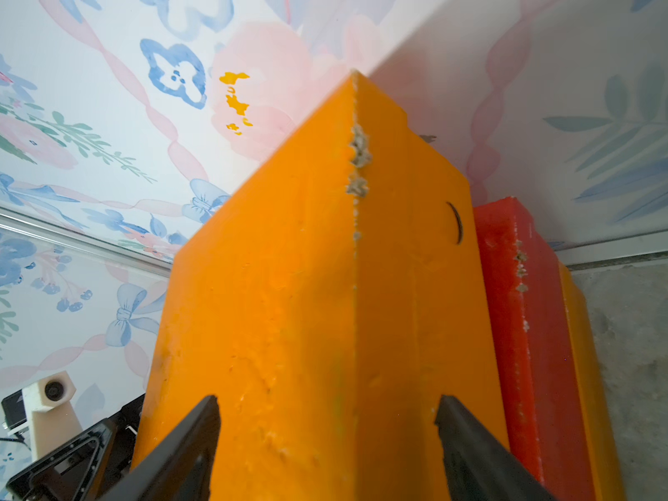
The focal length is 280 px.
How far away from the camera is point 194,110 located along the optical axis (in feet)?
0.93

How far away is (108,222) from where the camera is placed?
0.57 metres

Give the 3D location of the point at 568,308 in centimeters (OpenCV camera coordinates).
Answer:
(21.2, 4.9, 25.3)

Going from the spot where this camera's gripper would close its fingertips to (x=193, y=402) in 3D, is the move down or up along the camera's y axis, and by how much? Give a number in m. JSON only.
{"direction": "down", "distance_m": 0.046}

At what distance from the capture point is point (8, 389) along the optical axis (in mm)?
542

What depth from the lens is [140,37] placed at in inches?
8.84

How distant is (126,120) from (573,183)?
47.7 centimetres

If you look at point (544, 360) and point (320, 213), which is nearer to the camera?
point (320, 213)

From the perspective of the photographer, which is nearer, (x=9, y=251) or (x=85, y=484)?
(x=85, y=484)

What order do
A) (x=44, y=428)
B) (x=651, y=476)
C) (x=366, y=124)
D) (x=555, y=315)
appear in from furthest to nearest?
(x=44, y=428) → (x=651, y=476) → (x=555, y=315) → (x=366, y=124)

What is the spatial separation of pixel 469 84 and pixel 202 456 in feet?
0.84

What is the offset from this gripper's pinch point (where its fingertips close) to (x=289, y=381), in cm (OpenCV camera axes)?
(-2.0, 0.2, 2.6)

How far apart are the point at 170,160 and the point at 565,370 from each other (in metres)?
0.46

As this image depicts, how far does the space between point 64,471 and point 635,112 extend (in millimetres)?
537

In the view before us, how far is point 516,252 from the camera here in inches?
7.27

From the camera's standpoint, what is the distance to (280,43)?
207 mm

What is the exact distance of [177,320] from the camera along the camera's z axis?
264 millimetres

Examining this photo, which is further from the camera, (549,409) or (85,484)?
(85,484)

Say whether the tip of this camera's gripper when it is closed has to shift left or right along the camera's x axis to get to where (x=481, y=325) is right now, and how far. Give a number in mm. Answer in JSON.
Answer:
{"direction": "right", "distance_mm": 80}

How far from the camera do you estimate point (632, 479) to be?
0.871 feet

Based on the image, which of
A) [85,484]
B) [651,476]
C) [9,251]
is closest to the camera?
[85,484]

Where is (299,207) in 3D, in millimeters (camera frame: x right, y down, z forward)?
(-18, -21, 146)

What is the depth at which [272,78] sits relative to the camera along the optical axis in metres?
0.23

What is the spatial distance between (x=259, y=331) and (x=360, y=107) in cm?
11.6

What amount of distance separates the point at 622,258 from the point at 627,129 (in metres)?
0.18

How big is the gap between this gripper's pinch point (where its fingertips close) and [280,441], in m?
0.04

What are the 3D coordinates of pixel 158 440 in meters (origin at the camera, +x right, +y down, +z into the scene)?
(-0.144, 0.145, 0.230)
